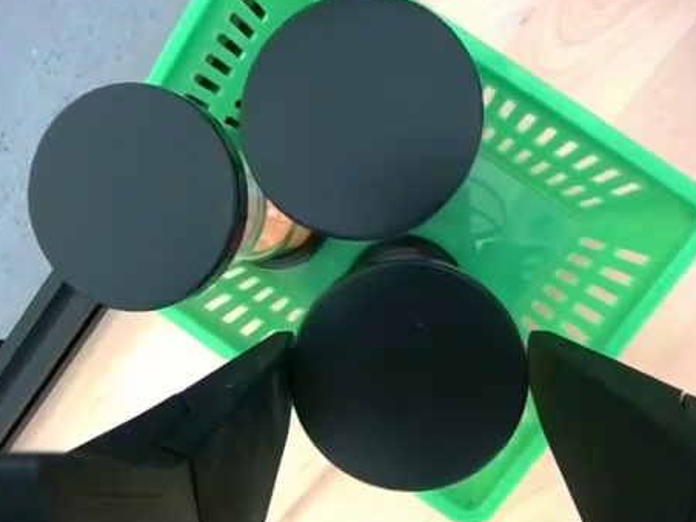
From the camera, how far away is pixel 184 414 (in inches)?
2.69

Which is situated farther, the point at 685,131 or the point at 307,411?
the point at 685,131

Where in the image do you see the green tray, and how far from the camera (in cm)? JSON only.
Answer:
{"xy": [636, 224], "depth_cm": 14.6}

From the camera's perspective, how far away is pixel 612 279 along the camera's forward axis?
145 millimetres

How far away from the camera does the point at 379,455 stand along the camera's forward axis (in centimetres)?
9.8

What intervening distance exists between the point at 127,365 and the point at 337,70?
0.583ft

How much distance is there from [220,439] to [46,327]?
0.588 feet

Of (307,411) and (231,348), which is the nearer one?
(307,411)

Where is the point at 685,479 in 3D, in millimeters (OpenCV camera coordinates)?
(42, 27, 60)

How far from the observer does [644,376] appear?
0.080m

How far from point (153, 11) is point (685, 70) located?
91.2 centimetres

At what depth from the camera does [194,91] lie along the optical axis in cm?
14.6

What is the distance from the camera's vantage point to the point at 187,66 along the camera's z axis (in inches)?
5.63

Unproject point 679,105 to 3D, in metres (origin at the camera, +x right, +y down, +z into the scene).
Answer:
(0.119, -0.056, 0.174)

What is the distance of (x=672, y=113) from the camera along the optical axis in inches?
6.87

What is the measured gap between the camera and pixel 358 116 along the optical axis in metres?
0.092

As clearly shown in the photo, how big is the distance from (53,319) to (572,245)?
20.9 cm
